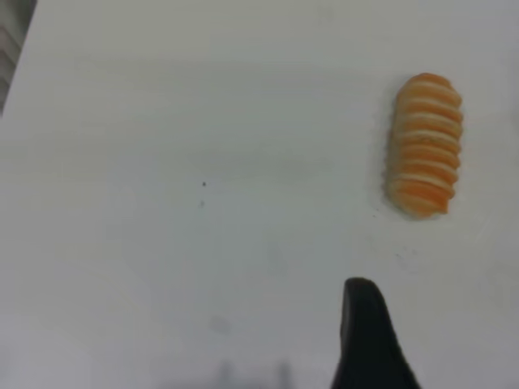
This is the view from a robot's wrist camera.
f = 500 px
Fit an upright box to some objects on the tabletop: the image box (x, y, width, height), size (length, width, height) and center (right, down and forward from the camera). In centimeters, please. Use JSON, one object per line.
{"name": "orange bread roll", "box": [387, 73, 76, 145], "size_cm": [14.4, 6.0, 3.9], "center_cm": [15.7, -4.6, 47.7]}

